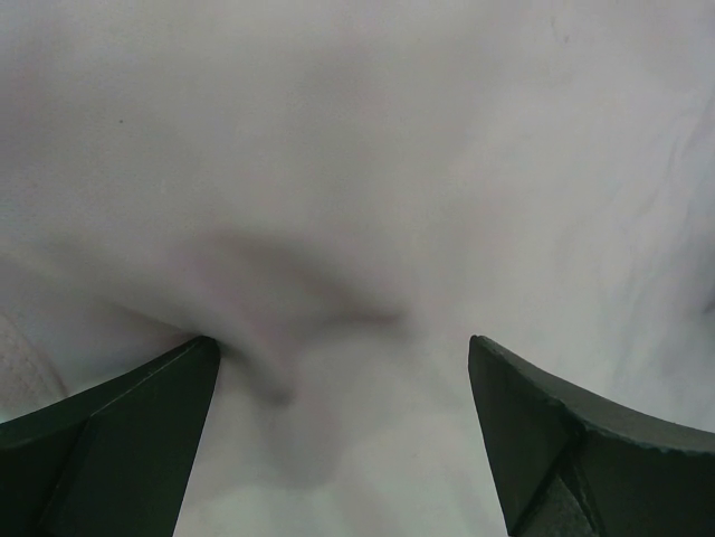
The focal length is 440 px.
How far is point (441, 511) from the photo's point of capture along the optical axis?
230 millimetres

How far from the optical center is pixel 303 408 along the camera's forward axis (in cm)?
17.4

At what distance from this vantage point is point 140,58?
11.9 centimetres

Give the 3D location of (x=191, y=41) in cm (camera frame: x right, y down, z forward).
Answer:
(-4.9, -6.5, 12.3)

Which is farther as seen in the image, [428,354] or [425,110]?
[428,354]

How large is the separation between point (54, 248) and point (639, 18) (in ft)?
0.80

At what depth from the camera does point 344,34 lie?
0.457ft

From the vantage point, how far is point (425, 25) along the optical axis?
0.15 metres

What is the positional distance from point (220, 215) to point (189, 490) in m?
0.11

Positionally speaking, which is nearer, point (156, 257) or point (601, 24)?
point (156, 257)

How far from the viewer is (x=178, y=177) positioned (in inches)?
5.17

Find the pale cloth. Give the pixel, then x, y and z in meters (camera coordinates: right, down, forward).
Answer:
[369, 190], at (0.002, -0.030, 0.159)

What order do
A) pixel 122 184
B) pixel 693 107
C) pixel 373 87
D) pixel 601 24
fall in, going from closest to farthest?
1. pixel 122 184
2. pixel 373 87
3. pixel 601 24
4. pixel 693 107

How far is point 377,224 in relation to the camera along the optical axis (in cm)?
16.4

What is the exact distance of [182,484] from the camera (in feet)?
0.39

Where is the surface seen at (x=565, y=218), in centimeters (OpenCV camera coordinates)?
(9.5, -2.5, 20.5)

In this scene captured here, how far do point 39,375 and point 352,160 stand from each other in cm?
12.0

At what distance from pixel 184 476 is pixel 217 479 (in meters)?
0.05
